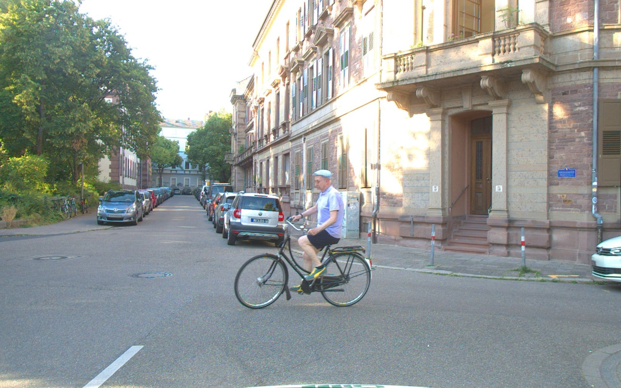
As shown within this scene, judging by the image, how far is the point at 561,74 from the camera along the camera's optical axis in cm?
1323

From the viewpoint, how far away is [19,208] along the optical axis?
21.4 meters

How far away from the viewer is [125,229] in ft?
71.1

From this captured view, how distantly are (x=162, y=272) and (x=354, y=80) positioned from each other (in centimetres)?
1230

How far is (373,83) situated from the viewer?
18012 mm

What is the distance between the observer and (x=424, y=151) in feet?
52.2

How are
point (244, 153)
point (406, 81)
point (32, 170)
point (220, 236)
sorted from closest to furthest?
point (406, 81), point (220, 236), point (32, 170), point (244, 153)

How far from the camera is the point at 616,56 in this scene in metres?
12.7

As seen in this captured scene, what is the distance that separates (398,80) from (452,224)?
4364 mm

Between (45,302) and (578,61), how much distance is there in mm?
12564

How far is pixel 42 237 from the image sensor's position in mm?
17806

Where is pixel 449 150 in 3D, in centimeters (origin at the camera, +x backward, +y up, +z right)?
(-1540, 113, 395)

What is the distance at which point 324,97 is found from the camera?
2445cm

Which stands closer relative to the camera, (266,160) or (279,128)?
(279,128)

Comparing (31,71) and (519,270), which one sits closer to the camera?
(519,270)

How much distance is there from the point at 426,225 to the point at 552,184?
380 cm

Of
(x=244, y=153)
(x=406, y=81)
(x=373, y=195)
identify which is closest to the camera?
(x=406, y=81)

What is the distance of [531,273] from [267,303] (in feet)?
23.1

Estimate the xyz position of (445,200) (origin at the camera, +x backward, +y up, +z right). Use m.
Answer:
(-15.46, -0.27, 3.84)

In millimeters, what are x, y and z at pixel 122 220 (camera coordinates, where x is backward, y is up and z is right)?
(-24396, -1343, -9020)

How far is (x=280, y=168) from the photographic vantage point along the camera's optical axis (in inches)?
1351

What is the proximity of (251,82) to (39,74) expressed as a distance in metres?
29.0

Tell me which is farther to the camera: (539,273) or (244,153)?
(244,153)
